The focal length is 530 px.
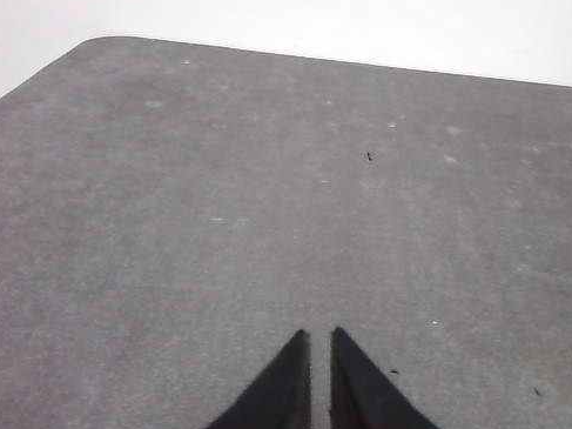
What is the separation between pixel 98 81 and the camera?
58.1cm

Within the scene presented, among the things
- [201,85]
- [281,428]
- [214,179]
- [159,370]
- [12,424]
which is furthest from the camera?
[201,85]

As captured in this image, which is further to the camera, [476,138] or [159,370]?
[476,138]

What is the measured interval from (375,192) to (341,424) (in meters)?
0.337

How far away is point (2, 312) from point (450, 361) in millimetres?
237

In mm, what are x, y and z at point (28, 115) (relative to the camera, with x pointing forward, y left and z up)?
(494, 228, 88)

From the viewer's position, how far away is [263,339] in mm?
286

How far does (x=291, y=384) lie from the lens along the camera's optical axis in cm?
9.4

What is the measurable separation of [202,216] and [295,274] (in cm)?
8.8

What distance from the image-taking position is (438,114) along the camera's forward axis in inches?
22.80

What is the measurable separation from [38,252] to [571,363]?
31.6 cm

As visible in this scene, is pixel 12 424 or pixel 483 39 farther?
pixel 483 39

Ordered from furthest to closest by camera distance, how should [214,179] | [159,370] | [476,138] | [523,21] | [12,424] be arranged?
[523,21] > [476,138] > [214,179] > [159,370] > [12,424]

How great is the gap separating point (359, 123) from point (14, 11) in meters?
0.466

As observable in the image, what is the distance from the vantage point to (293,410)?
0.299ft

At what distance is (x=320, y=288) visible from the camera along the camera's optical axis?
1.060 ft

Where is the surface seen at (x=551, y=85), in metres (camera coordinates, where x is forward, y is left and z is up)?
(0.697, -0.355, 0.173)

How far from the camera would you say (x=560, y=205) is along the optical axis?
1.411 ft

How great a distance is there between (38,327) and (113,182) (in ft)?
0.488

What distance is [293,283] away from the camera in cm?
32.5

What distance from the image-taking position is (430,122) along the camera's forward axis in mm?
557

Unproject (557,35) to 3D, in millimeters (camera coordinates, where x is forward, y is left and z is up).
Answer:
(657, -342, 226)

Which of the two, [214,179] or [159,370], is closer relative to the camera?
[159,370]
